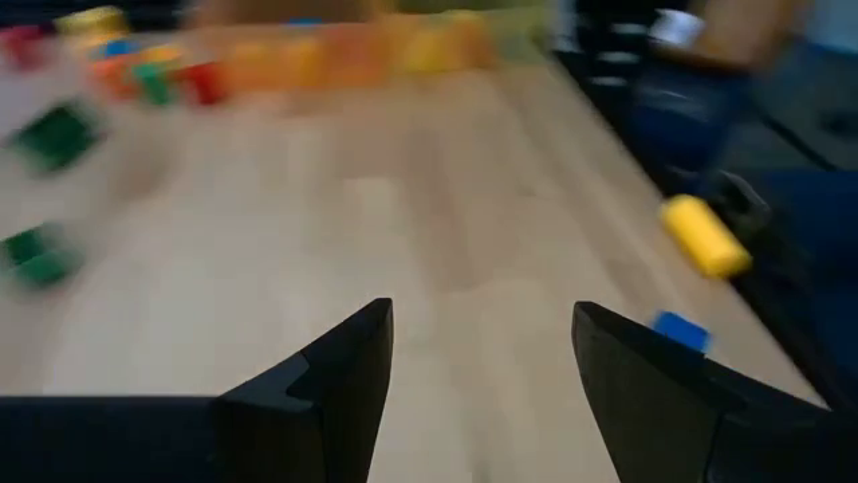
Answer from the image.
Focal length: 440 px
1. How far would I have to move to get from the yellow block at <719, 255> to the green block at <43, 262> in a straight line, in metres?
0.472 m
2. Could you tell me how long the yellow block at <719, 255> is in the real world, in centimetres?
7.4 cm
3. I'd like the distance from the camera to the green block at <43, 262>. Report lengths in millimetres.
286 mm
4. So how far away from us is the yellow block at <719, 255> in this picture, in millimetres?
318 mm
